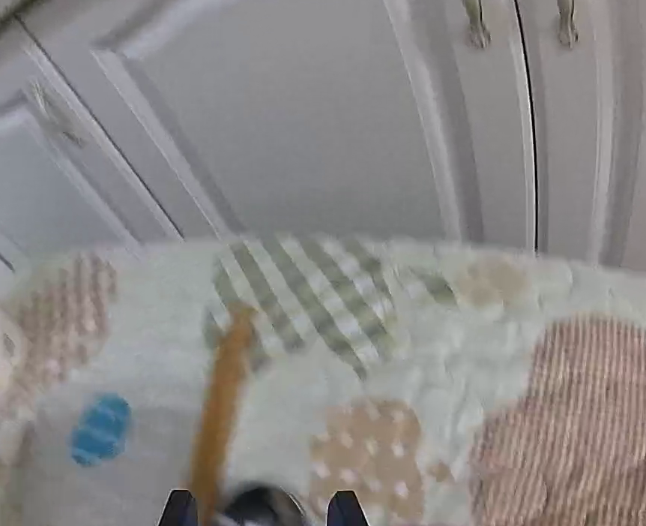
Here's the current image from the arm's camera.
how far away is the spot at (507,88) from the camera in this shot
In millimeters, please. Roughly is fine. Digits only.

357

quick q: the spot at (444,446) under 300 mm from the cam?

yes

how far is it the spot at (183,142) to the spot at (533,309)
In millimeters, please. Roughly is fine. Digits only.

416

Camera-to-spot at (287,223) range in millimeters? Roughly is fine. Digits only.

548

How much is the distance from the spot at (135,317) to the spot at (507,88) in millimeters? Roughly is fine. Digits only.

342

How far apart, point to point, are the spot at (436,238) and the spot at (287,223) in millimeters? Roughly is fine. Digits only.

172

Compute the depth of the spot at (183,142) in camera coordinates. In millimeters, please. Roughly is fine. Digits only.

486

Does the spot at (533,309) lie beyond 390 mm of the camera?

no

